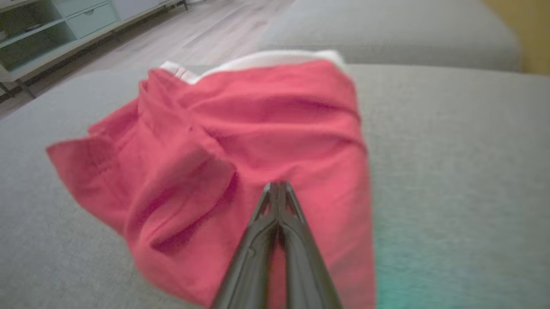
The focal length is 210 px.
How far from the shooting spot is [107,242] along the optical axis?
14.4cm

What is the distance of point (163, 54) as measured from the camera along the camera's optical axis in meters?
1.558

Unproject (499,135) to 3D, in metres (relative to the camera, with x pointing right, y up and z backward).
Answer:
(0.177, 0.028, -0.158)

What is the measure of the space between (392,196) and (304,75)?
94 millimetres

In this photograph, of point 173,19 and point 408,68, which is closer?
point 408,68

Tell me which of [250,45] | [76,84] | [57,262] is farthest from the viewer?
[250,45]

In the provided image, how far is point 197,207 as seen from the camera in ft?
0.322

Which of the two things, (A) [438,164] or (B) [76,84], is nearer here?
(A) [438,164]

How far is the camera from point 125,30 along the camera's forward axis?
220.7 centimetres

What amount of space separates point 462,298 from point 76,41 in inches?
98.42

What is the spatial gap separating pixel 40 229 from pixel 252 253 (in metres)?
0.205

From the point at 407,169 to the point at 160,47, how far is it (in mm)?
2121

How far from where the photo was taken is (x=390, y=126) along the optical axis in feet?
0.578

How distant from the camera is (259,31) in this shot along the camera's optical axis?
5.341ft

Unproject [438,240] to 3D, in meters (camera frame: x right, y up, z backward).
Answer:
(0.091, -0.039, -0.115)

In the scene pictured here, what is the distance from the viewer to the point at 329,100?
0.117 m

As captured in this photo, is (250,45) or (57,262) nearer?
(57,262)

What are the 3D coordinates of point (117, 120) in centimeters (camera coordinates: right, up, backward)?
(-10.0, 3.2, -13.2)

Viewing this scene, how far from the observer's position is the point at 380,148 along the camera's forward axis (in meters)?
0.162

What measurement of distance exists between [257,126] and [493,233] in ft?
0.478

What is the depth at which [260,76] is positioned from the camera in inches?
5.28

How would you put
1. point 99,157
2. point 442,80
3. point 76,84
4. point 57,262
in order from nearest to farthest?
point 99,157, point 57,262, point 442,80, point 76,84

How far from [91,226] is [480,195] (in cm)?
27.0
